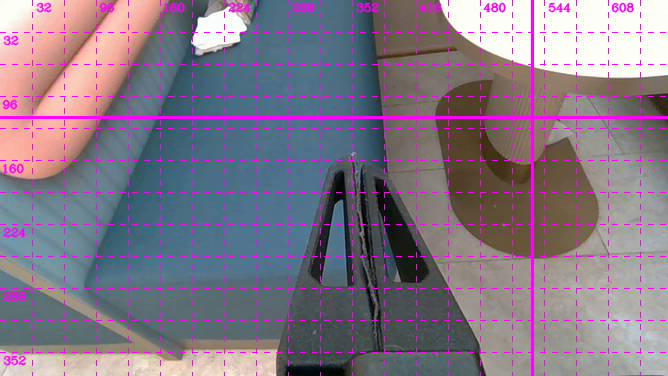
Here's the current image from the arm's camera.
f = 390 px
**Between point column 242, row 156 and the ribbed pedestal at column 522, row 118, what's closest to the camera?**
Point column 242, row 156

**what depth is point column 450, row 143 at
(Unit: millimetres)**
1271 millimetres

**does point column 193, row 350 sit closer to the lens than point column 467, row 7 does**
No

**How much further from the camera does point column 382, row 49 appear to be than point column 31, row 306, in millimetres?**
908 millimetres

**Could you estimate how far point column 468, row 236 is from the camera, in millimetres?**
1062 millimetres

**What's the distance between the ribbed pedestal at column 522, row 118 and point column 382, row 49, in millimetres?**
830 millimetres

